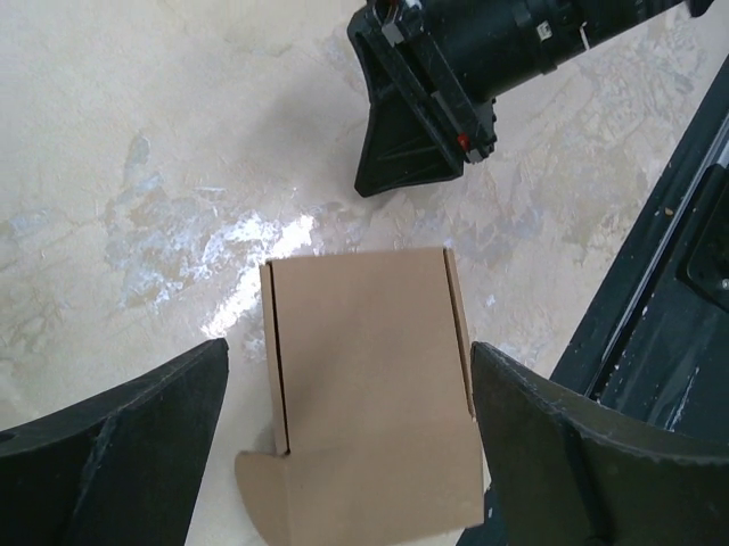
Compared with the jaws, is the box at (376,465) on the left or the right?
Should be right.
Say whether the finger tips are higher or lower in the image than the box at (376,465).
The finger tips are higher in the image.
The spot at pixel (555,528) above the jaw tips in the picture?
No.
